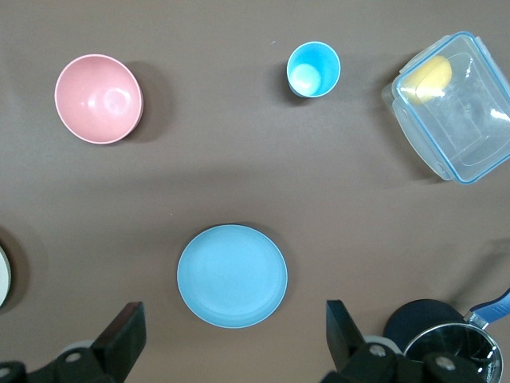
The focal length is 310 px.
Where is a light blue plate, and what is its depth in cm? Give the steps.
Location: (233, 269)
Edges: (180, 259), (283, 293)
Apparent span = √((283 − 180)² + (293 − 259)²) = 108 px
Physical span ≈ 20.3 cm
Depth = focal length × physical span ÷ apparent span = 310 × 20.3 ÷ 108 = 58.3 cm
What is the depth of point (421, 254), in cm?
57.7
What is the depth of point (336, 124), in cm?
54.0
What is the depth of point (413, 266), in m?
0.581
